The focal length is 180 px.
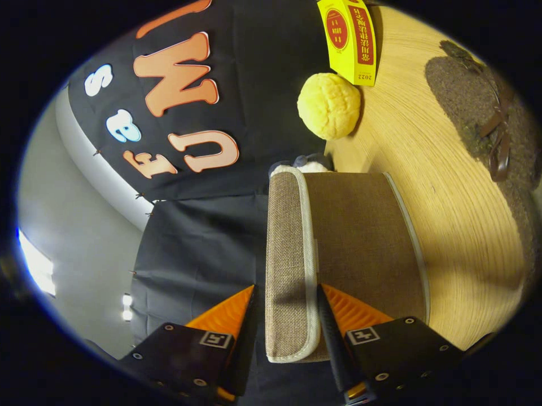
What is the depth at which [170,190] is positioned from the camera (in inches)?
46.56

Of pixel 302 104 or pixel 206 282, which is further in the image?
pixel 206 282

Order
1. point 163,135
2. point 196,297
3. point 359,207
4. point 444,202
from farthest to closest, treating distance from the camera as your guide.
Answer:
point 196,297
point 163,135
point 359,207
point 444,202

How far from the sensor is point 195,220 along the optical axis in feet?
3.728

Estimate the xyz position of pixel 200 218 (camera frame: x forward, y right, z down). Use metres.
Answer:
(1.138, -0.457, 0.111)

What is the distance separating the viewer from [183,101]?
545 millimetres

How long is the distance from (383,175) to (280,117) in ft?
1.756

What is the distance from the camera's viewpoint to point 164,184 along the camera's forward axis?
111.1 cm

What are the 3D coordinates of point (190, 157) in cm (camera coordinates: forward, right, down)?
(85.8, -41.2, -26.6)

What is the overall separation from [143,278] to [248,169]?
1083 millimetres

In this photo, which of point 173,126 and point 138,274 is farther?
point 138,274

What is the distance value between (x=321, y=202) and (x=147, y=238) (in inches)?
53.62

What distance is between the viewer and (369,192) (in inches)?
8.38

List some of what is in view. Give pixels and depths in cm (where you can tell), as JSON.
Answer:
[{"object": "brown suede shoe", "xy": [490, 118]}, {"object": "box", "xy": [360, 242], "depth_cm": 17.6}, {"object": "pale wood counter", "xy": [428, 169], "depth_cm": 14.5}, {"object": "yellow ball", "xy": [329, 106], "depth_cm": 28.3}, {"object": "yellow carton", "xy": [352, 36]}]

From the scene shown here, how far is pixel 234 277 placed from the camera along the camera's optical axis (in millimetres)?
887

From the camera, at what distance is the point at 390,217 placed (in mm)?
188

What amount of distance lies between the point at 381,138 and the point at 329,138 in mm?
122

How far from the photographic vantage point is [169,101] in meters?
0.530
